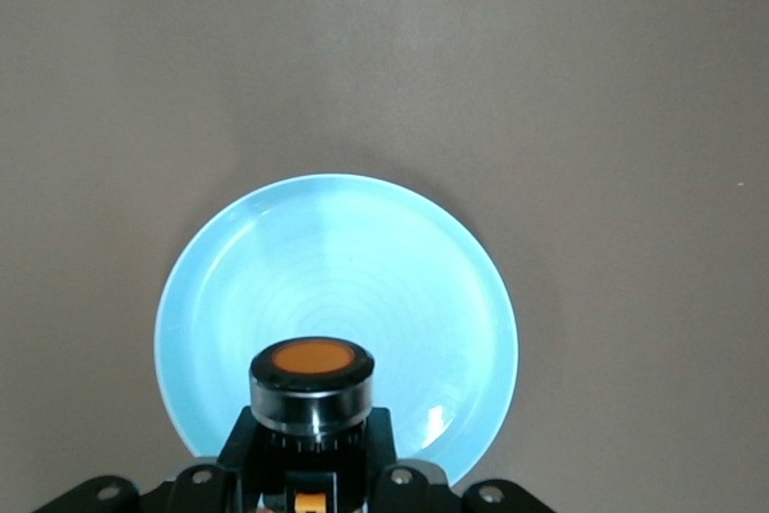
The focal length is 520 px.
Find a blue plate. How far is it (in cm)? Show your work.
Location: (349, 257)
Opposite edges: (160, 302), (516, 341)
Apparent size = √((516 - 160)² + (341 - 302)²) = 358 px
Actual size ≈ 18.3 cm
Distance = focal length × actual size / apparent size = 520 × 18.3 / 358 = 26.6 cm
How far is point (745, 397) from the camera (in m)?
0.28
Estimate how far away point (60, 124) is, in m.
0.27
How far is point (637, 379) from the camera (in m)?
0.28
